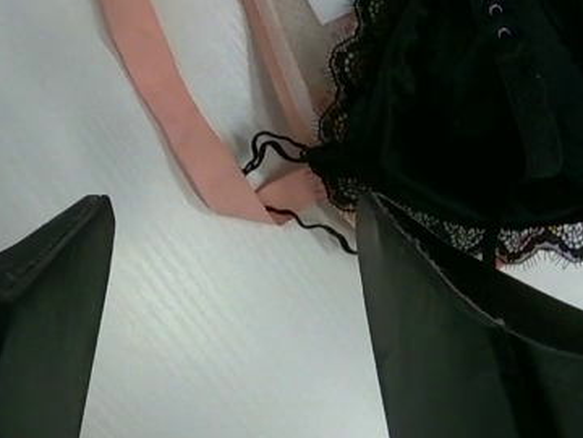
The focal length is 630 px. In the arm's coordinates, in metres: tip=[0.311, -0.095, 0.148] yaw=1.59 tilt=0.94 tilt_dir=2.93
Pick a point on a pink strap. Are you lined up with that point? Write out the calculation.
Pink strap: pixel (211, 169)
Where the gripper would land, going straight down: (144, 186)
Gap right in the image ≈ 0.028 m
Gap up in the image ≈ 0.006 m
Image right, in the arm's axes = (cos(yaw), sin(yaw)) = (cos(1.59), sin(1.59)) = (-0.019, 1.000)
Image up, in the arm's axes = (-sin(yaw), cos(yaw)) = (-1.000, -0.019)
Move = gap right × image right + gap up × image up = 0.028 × (-0.019, 1.000) + 0.006 × (-1.000, -0.019) = (-0.007, 0.028) m
New position = tip + move = (0.311, -0.095) + (-0.007, 0.028) = (0.304, -0.067) m
Distance to move = √((-0.007)² + 0.028²) = 0.029 m
Lined up (within 0.02 m)? 0.029 ≥ 0.02, so no
